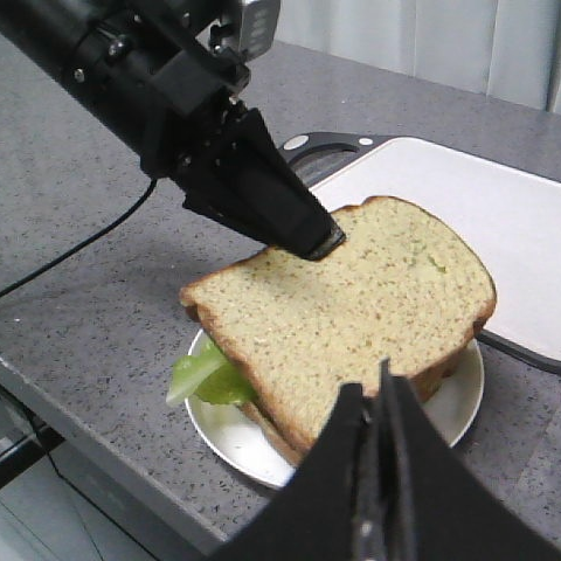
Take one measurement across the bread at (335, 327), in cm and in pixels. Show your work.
Actual size ~ 13.6 cm
Opposite edges: (243, 373), (477, 257)
Size in pixels = sqrt((477 - 243)**2 + (373 - 257)**2) = 261 px
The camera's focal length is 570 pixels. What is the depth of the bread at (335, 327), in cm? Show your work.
Depth = focal length * actual size / size in pixels = 570 * 13.6 / 261 = 29.7 cm
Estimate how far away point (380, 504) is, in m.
0.100
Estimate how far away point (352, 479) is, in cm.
7.8
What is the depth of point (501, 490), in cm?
31.3
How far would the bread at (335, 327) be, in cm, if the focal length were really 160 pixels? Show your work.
Depth = focal length * actual size / size in pixels = 160 * 13.6 / 261 = 8.3 cm
